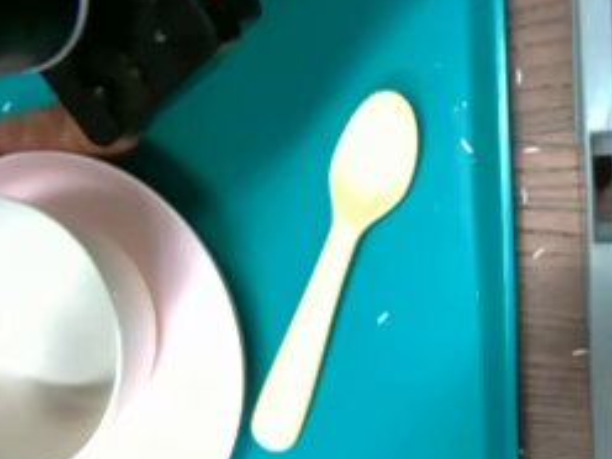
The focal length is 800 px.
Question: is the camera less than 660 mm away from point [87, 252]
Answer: Yes

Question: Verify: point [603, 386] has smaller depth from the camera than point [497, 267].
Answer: Yes

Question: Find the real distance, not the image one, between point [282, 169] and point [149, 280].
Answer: About 79 mm

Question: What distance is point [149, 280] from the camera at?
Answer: About 366 mm

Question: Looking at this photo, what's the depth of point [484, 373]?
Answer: About 318 mm

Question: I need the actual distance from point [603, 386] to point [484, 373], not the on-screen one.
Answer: About 113 mm

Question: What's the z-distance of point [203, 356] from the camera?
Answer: About 358 mm

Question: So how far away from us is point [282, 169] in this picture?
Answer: About 349 mm

